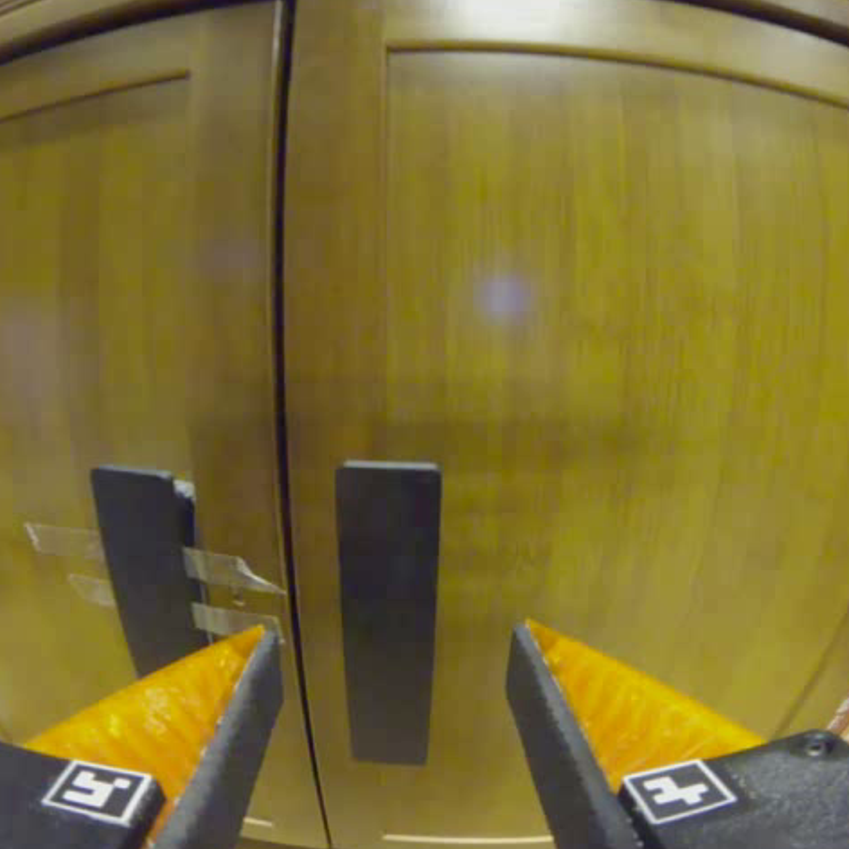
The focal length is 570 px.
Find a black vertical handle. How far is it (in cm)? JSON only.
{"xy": [391, 493], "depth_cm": 16.8}
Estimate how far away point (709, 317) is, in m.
0.170
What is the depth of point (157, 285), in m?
0.187
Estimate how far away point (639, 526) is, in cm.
19.3
